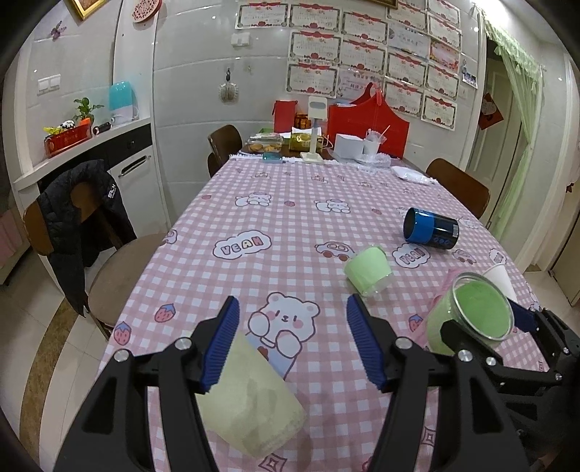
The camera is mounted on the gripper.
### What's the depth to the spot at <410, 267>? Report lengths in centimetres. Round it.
34 cm.

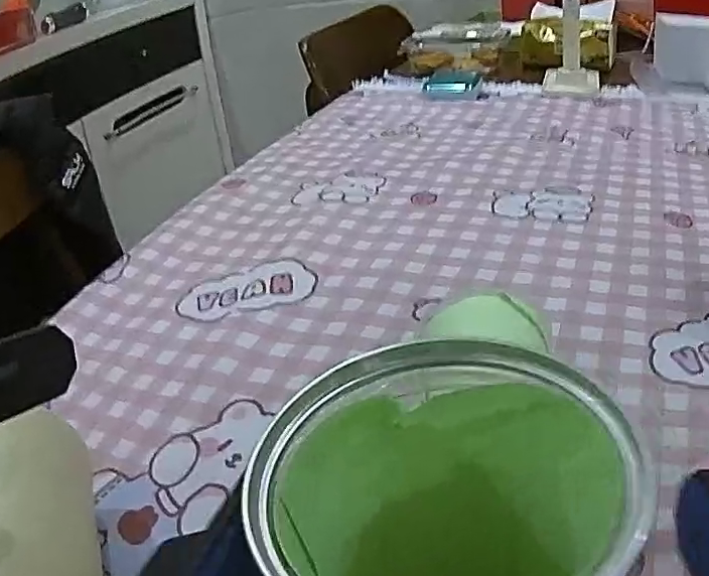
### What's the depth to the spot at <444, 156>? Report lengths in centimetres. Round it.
57 cm.

